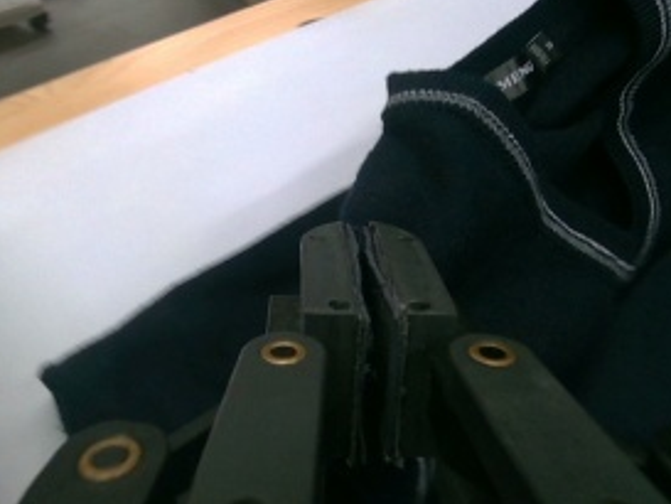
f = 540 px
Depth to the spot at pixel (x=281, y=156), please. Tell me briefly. The depth is 35.2cm.
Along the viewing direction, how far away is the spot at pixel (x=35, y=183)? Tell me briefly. 33.1cm or so.
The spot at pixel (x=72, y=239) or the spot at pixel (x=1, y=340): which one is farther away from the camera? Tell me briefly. The spot at pixel (x=72, y=239), by depth.
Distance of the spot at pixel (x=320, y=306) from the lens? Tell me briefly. Approximately 8.9cm.
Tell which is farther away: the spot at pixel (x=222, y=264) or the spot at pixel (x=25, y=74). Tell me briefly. That would be the spot at pixel (x=25, y=74).
